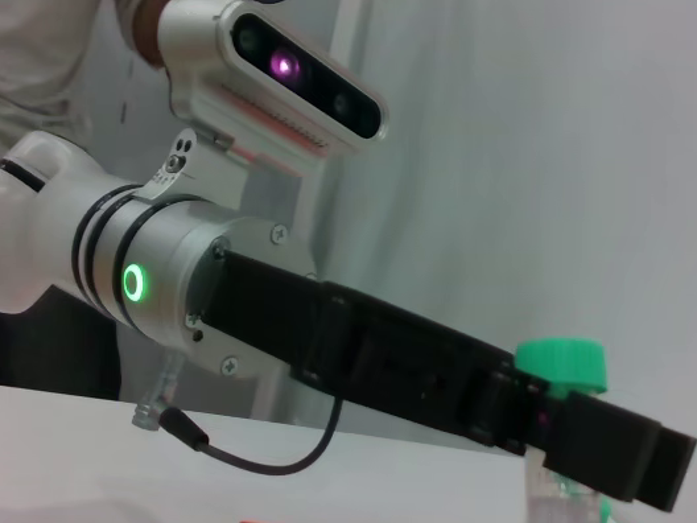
> How far off is the surface at (19,451) from whoever took this picture? Give it in meters.
0.519 m
> I want to know how far the surface at (285,402) is from the camera. Give it in meters.
1.687 m
> what is distance of the surface at (593,167) to the camera
Give it in meters.
0.818 m
> Guess how far the surface at (585,256) is from the lens. Give it in meters.
0.804 m
> What's the z-distance of the surface at (339,32) from the camera? Give it in meters.
1.606 m
> i need the depth for the surface at (31,34)
Give it in meters.
1.189 m
> Depth to the surface at (419,197), please. Give it in meters.
1.225 m
> Find the real distance, not the image one, between the surface at (31,34) and the surface at (593,167). Give it in meters.
0.834 m
